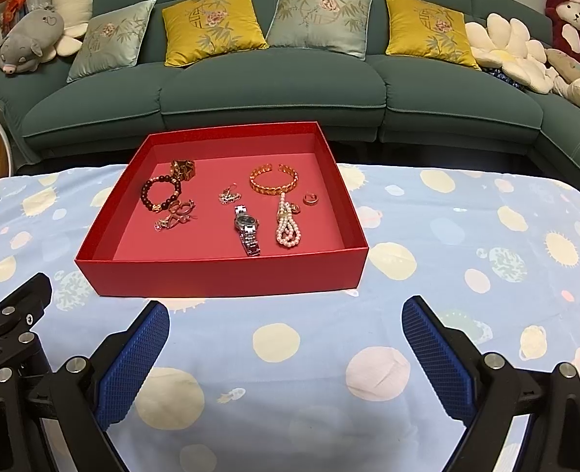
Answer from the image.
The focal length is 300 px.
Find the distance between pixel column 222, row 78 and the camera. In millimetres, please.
813 millimetres.

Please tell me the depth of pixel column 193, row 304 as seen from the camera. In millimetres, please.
237 millimetres.

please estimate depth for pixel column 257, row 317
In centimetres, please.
23.1 centimetres.

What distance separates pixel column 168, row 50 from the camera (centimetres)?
98.5 centimetres.

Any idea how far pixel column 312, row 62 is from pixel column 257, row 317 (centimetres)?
90.8 centimetres.

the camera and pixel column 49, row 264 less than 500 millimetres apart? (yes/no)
Yes.

